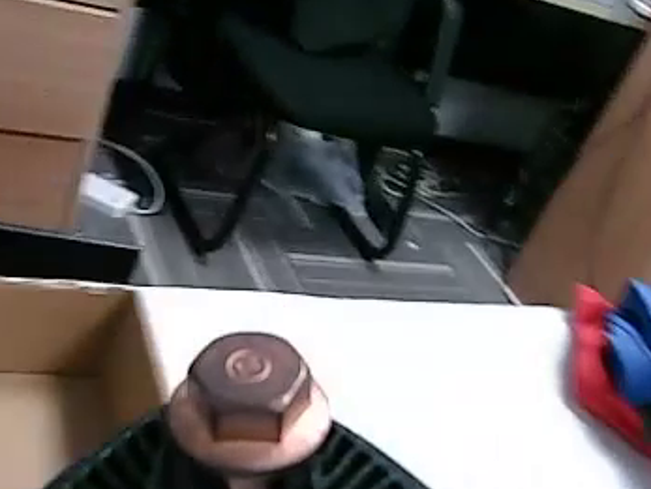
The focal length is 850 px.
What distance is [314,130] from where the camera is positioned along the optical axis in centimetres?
170.1

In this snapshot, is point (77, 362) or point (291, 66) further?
point (291, 66)

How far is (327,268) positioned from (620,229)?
676 millimetres

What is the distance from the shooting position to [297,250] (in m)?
2.040

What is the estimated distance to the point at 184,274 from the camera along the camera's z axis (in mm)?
1767

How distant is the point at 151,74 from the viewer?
2.003 metres

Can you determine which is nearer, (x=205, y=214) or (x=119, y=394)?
(x=119, y=394)

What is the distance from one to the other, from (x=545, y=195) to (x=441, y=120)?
1.262ft

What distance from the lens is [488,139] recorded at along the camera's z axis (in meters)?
2.739

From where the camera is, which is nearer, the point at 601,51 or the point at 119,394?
the point at 119,394

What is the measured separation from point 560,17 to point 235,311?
221.1 centimetres

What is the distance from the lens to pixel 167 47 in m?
1.933

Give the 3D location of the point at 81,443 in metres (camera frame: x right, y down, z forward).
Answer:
(-0.107, 0.087, 0.363)

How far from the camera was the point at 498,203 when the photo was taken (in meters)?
2.732

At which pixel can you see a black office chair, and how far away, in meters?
(340, 15), 1.836 meters

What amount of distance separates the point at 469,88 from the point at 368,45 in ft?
2.346

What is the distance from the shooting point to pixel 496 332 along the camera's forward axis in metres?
0.560

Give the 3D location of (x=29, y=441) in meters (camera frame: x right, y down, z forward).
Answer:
(-0.127, 0.084, 0.354)
